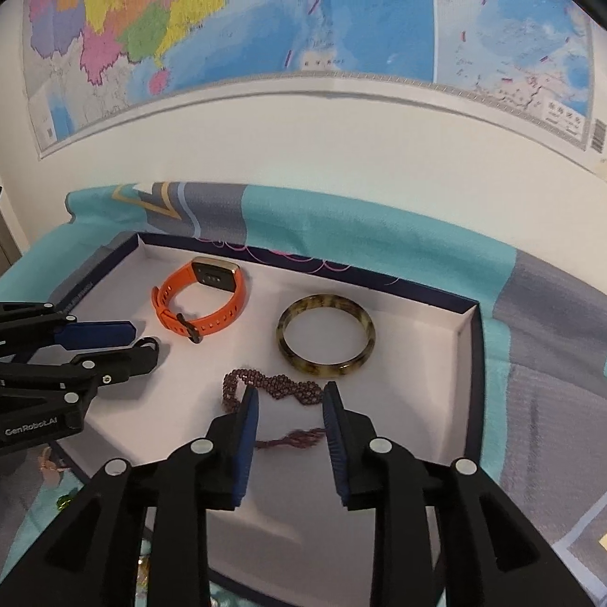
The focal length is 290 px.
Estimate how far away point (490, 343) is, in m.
0.163
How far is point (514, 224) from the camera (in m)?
0.171
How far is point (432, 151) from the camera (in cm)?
17.2
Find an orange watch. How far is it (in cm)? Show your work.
Location: (207, 271)
Edges: (163, 325), (241, 270)
Span in the image = sqrt((241 - 163)^2 + (325 - 270)^2) = 95 px
Actual span: about 6.6 cm
Depth = focal length * actual span / span in the image = 290 * 6.6 / 95 = 20.1 cm
